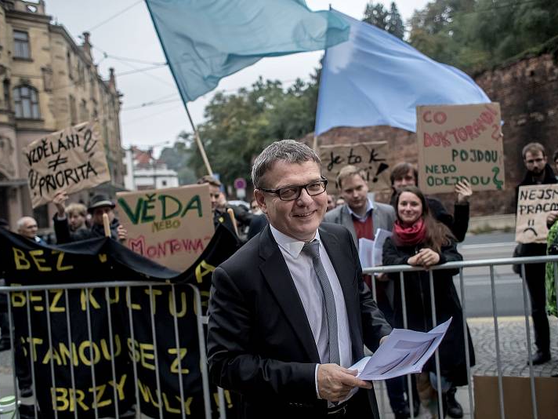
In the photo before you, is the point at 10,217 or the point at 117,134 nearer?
the point at 10,217

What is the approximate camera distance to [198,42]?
4721 mm

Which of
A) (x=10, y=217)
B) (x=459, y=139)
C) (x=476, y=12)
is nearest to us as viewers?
(x=459, y=139)

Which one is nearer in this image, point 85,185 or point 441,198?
point 85,185

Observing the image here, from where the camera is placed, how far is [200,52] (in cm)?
476

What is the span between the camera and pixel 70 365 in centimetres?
335

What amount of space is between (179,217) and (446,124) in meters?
2.57

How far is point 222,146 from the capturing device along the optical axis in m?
37.8

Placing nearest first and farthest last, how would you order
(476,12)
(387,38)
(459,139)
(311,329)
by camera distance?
(311,329) → (459,139) → (387,38) → (476,12)

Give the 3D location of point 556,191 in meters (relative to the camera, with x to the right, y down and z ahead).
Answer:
(2.54, -0.17, 4.26)

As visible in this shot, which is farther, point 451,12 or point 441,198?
point 451,12

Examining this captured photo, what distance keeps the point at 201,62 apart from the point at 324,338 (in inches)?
146

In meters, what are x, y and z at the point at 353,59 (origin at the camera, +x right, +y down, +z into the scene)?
(0.93, -1.88, 5.82)

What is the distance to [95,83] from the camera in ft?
149

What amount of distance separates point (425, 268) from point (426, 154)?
1.60m

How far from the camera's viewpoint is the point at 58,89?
109 feet

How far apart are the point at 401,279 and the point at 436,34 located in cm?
3117

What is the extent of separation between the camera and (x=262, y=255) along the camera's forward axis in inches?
72.0

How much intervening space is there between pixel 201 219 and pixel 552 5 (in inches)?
538

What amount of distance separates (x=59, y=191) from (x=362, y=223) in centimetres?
292

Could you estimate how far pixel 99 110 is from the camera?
46720 millimetres

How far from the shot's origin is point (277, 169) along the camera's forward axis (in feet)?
5.78

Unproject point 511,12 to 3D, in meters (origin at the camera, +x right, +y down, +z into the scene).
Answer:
(8.36, -7.06, 16.70)
